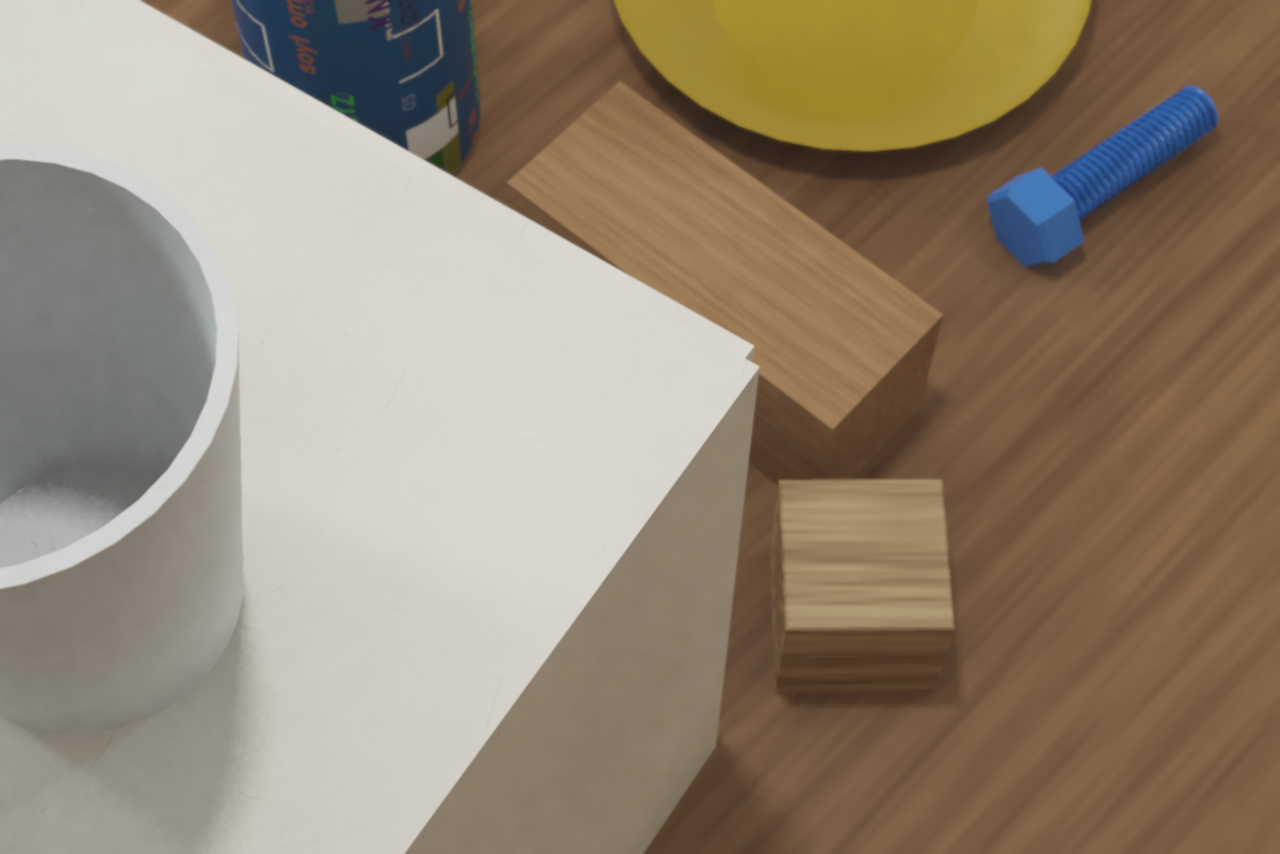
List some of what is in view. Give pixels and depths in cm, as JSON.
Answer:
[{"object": "block", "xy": [742, 279], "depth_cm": 59.4}]

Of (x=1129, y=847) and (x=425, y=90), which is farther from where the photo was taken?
(x=425, y=90)

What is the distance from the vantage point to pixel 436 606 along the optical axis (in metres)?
0.387

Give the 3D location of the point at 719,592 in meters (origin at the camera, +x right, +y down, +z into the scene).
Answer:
(0.017, 0.036, 0.485)

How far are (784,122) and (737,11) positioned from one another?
0.055 metres

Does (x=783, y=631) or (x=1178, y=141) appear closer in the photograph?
(x=783, y=631)

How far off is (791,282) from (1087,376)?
0.335ft

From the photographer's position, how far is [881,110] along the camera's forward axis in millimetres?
671

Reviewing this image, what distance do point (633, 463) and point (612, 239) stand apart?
0.207m

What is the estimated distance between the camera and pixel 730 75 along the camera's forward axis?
0.676 m

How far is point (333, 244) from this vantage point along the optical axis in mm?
423

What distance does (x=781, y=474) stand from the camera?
61.5cm

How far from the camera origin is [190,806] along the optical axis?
14.55 inches

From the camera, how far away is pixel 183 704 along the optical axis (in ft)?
1.240

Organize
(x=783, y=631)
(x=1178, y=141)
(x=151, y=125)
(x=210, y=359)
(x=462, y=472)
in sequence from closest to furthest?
1. (x=210, y=359)
2. (x=462, y=472)
3. (x=151, y=125)
4. (x=783, y=631)
5. (x=1178, y=141)

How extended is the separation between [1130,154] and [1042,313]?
0.054 meters

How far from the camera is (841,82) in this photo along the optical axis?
684 millimetres

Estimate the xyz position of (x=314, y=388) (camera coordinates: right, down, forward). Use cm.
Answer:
(-5.9, -0.7, 40.8)
